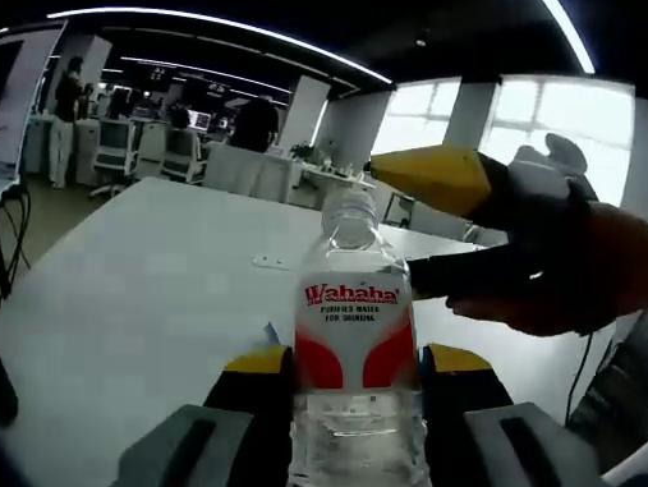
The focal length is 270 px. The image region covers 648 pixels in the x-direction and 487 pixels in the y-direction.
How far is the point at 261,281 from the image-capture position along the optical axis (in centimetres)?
51.6

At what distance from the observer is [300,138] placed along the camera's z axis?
5.664 meters

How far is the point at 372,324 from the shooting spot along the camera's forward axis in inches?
3.67

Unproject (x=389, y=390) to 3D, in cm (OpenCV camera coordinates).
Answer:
(2.2, 5.4, 8.6)

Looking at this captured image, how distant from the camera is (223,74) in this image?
4.707m

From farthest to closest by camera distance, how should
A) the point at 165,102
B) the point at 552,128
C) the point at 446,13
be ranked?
the point at 165,102, the point at 446,13, the point at 552,128

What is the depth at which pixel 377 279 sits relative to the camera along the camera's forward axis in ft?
0.332

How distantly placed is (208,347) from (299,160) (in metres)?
3.713

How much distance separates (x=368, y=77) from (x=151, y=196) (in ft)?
16.973

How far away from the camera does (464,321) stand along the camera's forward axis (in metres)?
0.571

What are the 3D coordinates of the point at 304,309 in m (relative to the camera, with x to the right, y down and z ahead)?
(-0.008, 0.026, 0.102)

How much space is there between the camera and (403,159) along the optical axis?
0.090 m

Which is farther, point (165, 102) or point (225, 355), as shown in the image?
point (165, 102)

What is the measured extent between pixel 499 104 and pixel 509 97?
0.162 meters

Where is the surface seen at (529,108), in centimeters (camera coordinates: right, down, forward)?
(218.2, -146.4, 199.3)

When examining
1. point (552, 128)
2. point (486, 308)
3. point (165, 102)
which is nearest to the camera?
point (486, 308)

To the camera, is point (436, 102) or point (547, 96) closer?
point (547, 96)

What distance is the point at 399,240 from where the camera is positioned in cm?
115.4

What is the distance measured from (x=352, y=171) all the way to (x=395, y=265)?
393.2 cm

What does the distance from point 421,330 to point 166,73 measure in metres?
3.834

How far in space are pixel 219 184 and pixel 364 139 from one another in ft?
14.200

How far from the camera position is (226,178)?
121.0 cm

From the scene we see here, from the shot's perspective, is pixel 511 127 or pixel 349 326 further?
pixel 511 127
